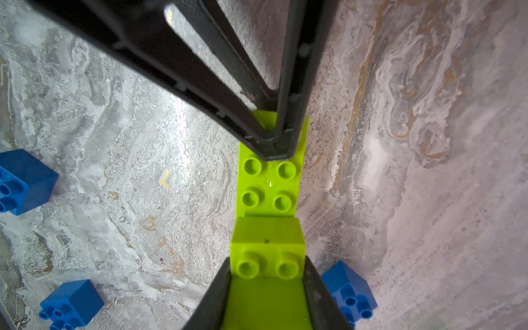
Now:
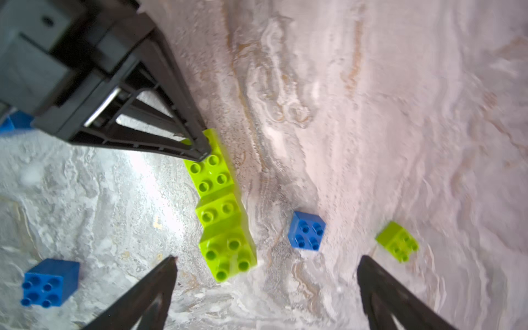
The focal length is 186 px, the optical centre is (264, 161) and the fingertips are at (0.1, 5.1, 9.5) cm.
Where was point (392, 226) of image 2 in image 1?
out of view
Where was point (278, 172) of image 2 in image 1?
[350, 205]
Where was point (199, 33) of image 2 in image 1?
out of view
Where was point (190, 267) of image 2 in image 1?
[182, 250]
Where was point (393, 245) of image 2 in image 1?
out of view
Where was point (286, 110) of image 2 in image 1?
[417, 128]
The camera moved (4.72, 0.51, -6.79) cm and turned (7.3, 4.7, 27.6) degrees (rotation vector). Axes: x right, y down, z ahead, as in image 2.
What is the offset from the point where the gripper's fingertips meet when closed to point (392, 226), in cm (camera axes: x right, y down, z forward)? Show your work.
Match in image 1: out of view, so can't triangulate
Depth ≈ 22.8 cm
Right of the camera ≈ 15.8 cm
Down from the camera ≈ 7.4 cm
Offset = (right, down, depth) − fingertips = (15.8, 7.4, 22.8) − (0.1, 5.1, 9.5) = (15.7, 2.3, 13.3) cm
Between the fingers? no
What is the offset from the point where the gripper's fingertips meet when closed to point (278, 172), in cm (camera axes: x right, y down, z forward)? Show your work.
Match in image 1: (350, 205)
Lens distortion: small
With the camera's turn undone = (350, 205) rotated by (-7.3, -4.7, -27.6) degrees = (350, 186)
Shift in x = 350 − 278 = 72 px
Pixels from centre = 350 − 264 = 86 px
Depth = (focal length × move right − pixels from centre × move ahead) ÷ shift = (186 × 4.72 − 86 × (-6.79)) ÷ 72 = (877.92 − (-583.94)) ÷ 72 = 1461.86 ÷ 72 = 20.3 cm
Right of the camera = (x − centre x) × depth ÷ focal length = (278 − 264) × 20.3 ÷ 186 = 1.5 cm
Down from the camera = (y − centre y) × depth ÷ focal length = (172 − 161) × 20.3 ÷ 186 = 1.2 cm
Offset = (right, down, depth) − fingertips = (1.5, 1.2, 20.3) − (0.1, 5.1, 9.5) = (1.4, -3.9, 10.8) cm
Between the fingers? no
